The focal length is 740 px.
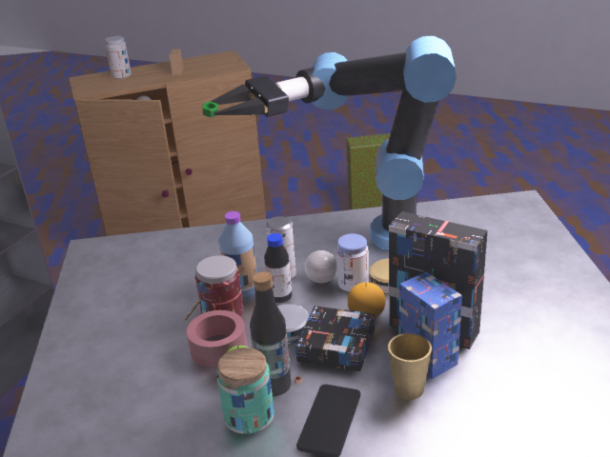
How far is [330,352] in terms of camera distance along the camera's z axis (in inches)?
51.52

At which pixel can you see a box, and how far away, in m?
(335, 338), 1.333 m

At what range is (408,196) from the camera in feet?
5.132

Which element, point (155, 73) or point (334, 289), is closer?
point (334, 289)

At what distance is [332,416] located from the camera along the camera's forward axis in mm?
1212

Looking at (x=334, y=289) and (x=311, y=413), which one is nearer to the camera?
(x=311, y=413)

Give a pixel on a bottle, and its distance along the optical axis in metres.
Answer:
[239,250], 1.466 metres

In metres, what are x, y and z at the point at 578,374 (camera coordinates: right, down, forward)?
(0.471, 0.252, 1.272)

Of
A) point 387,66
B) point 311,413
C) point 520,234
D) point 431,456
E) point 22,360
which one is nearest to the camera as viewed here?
point 431,456

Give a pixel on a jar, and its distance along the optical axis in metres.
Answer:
(245, 390), 1.147 metres

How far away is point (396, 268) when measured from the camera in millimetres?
1337

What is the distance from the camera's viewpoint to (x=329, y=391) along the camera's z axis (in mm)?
1262

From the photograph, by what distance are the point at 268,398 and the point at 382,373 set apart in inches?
9.03

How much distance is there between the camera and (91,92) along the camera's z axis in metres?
2.645

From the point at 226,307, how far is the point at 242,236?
147 millimetres

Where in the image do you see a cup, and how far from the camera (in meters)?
(412,370), 1.200 meters

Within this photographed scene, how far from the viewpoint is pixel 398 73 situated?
148.4 cm

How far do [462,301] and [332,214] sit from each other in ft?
1.838

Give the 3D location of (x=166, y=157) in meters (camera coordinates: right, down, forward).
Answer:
(-0.497, -0.255, 2.642)

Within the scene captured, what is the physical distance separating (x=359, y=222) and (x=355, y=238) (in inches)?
10.53

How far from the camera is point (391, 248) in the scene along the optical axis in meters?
1.321
